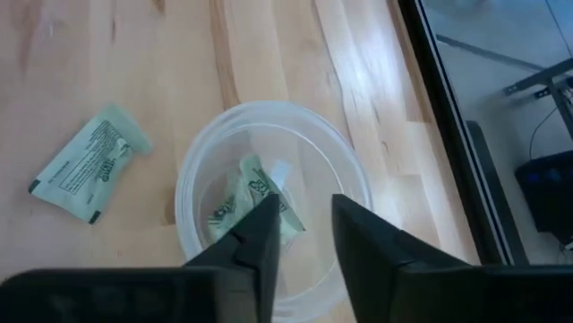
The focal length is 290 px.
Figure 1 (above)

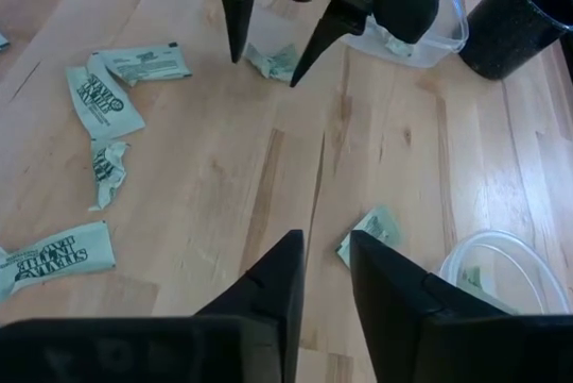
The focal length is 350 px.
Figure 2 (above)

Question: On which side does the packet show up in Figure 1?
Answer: left

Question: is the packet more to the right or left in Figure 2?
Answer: left

